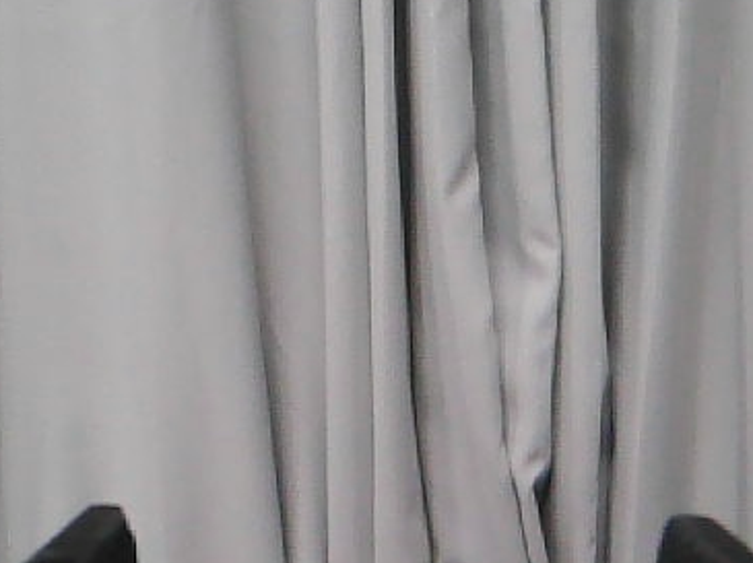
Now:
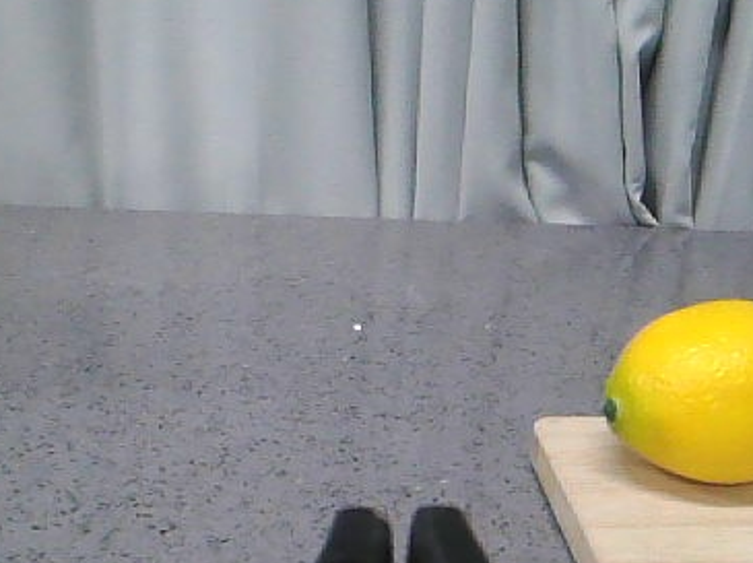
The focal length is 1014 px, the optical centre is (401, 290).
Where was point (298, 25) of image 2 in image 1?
[207, 478]
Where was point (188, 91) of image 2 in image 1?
hidden
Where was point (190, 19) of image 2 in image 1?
[102, 475]
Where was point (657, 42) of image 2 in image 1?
[548, 470]
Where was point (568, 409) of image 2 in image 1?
out of view
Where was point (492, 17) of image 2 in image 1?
[392, 458]
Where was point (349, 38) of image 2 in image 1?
[257, 483]
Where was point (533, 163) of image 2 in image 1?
out of view
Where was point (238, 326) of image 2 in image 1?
out of view
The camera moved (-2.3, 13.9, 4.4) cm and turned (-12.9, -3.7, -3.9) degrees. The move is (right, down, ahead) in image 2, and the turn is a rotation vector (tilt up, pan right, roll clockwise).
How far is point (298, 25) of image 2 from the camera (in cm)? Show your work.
Match in image 1: (207, 478)
Lens distortion: small
With the camera's turn undone = (207, 478) rotated by (12.9, 3.7, 3.9) degrees = (272, 236)
Disparity in y = 236 - 25 = 211 px
Pixels from centre = 236 - 290 = -54 px
Depth = (focal length * move down - pixels from centre * move ahead) / disparity = (1014 * 13.9 - (-54) * 4.4) / 211 = (14094.6 - (-237.6)) / 211 = 14332.2 / 211 = 67.9 cm
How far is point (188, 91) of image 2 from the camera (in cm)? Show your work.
Match in image 1: hidden, so can't triangulate
Depth: about 71.7 cm
